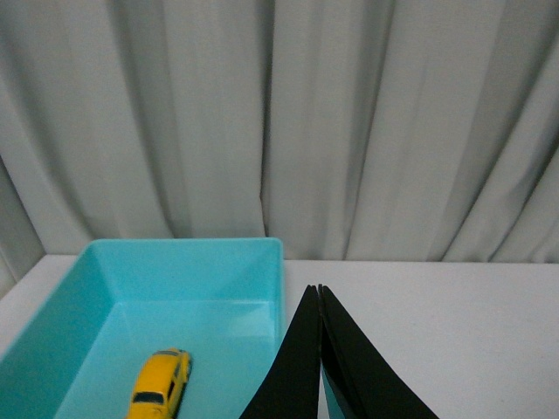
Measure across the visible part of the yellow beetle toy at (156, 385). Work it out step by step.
True span: about 4.9 cm
Opposite edges: (137, 379), (183, 393)
Span in the image = sqrt((183 - 137)^2 + (393 - 379)^2) = 48 px
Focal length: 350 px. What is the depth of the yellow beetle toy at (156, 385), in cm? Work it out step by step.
Distance from the camera = focal length * true span / span in the image = 350 * 4.9 / 48 = 35.7 cm
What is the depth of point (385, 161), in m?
0.439
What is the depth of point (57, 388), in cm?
35.0
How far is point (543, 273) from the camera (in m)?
0.530
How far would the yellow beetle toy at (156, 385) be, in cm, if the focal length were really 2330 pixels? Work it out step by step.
Distance from the camera = focal length * true span / span in the image = 2330 * 4.9 / 48 = 237.9 cm
